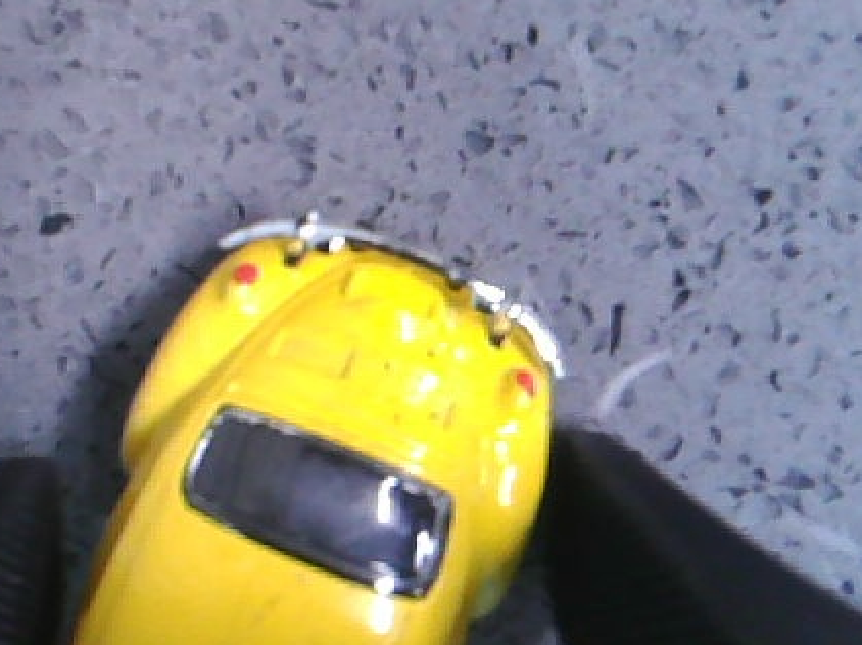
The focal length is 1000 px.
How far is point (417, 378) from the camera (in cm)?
10.3
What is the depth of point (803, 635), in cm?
7.4
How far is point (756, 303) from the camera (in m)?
0.120
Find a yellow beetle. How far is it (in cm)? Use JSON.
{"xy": [336, 452], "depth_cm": 9.8}
